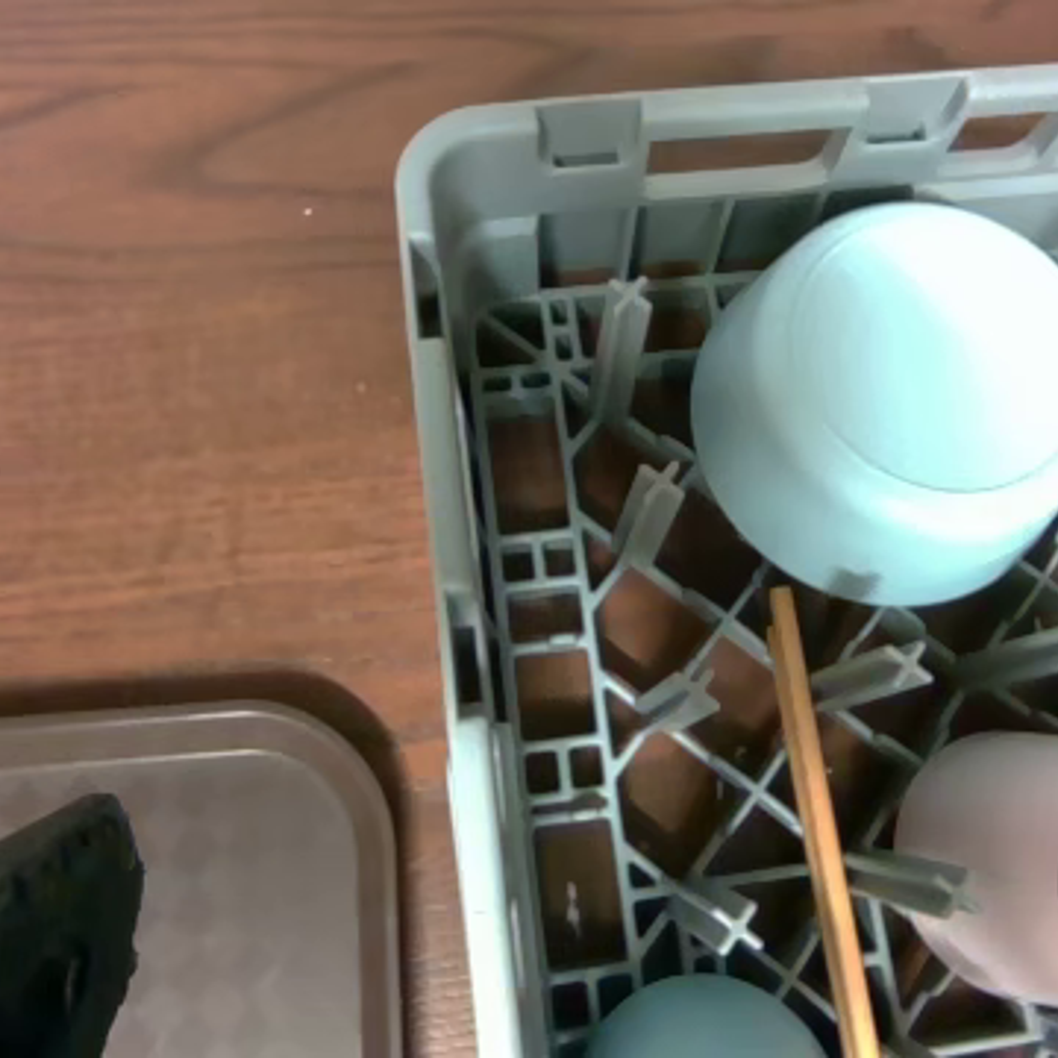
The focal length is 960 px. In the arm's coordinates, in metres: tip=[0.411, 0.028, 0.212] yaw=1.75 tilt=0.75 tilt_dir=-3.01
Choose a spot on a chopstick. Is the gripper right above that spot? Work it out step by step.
Chopstick: pixel (786, 645)
Going straight down, the gripper lands at: (551, 852)
Error right in the image ≈ 0.071 m
Error up in the image ≈ 0.061 m
Image right, in the arm's axes = (cos(yaw), sin(yaw)) = (cos(1.75), sin(1.75)) = (-0.178, 0.984)
Image up, in the arm's axes = (-sin(yaw), cos(yaw)) = (-0.984, -0.178)
Move = error right * image right + error up * image up = 0.071 * (-0.178, 0.984) + 0.061 * (-0.984, -0.178) = (-0.073, 0.059) m
Goal = tip + move = (0.411, 0.028) + (-0.073, 0.059) = (0.338, 0.087) m
Length of the move = sqrt((-0.073)^2 + 0.059^2) = 0.094 m
Lined up (within 0.02 m)? 0.094 >= 0.02, so no
